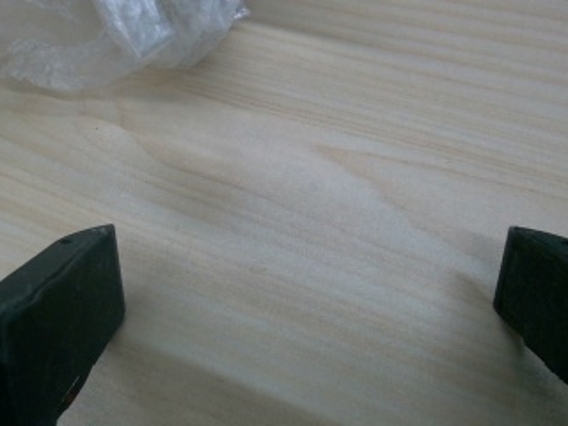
I'd like to know which is nearer the camera: pixel x=302, y=300 or pixel x=222, y=98.
pixel x=302, y=300
Compute the depth of pixel x=458, y=187 in camera coordinates. (in inches)
4.5 in
what is distance of pixel x=377, y=183 to the camera
(in inches)
4.5 in
which is nearer, pixel x=224, y=320 or pixel x=146, y=109
pixel x=224, y=320
depth of pixel x=402, y=327
(in inches)
3.8 in
I need the actual distance from pixel x=458, y=187 to pixel x=377, y=183, not the on-screen one. (in inches)
1.0 in
Find the real distance, not the image one, between pixel x=146, y=109 and pixel x=402, y=327. (in inches)
4.0 in
